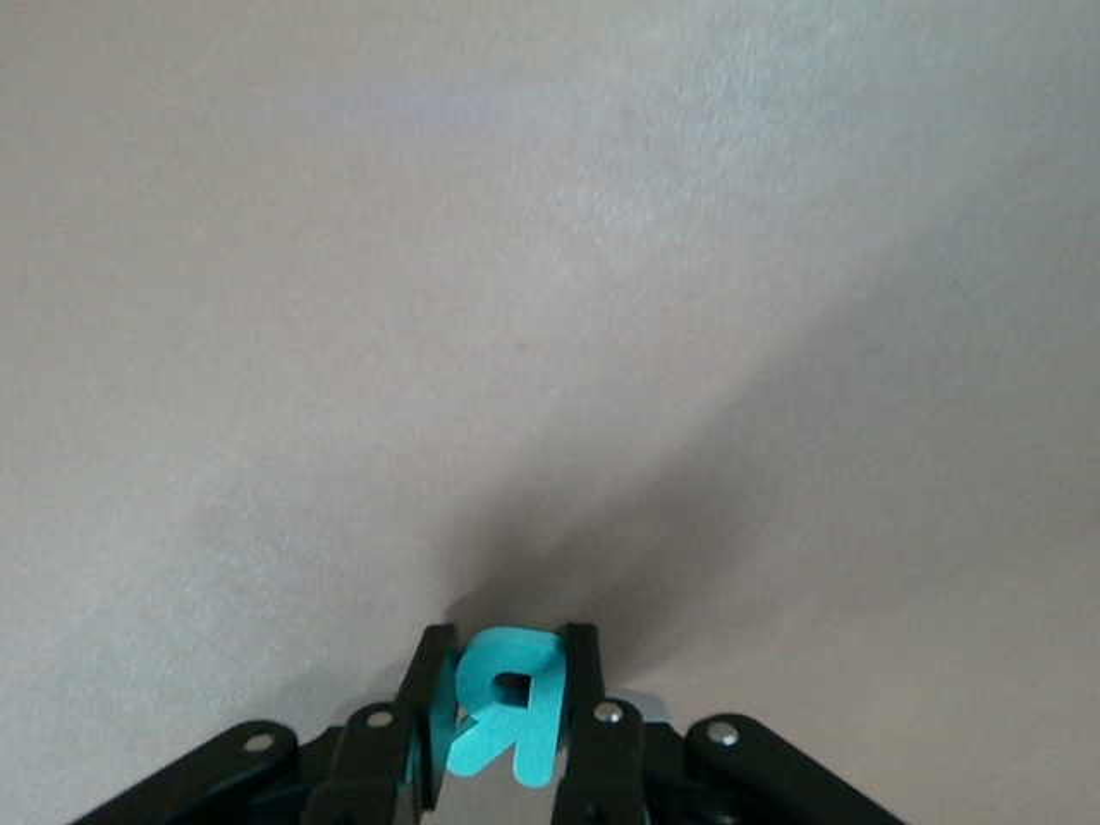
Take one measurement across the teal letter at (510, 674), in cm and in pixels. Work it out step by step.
Physical size ≈ 2.8 cm
Opposite edges: (503, 751), (515, 627)
Size in pixels = sqrt((515 - 503)^2 + (751 - 627)^2) = 125 px
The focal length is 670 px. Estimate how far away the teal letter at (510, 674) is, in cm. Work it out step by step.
Depth = focal length * physical size / size in pixels = 670 * 2.8 / 125 = 15.0 cm
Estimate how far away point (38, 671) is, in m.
0.164
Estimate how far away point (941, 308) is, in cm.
15.3
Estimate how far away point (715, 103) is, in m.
0.152
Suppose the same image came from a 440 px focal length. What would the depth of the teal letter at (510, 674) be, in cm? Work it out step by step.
Depth = focal length * physical size / size in pixels = 440 * 2.8 / 125 = 9.9 cm
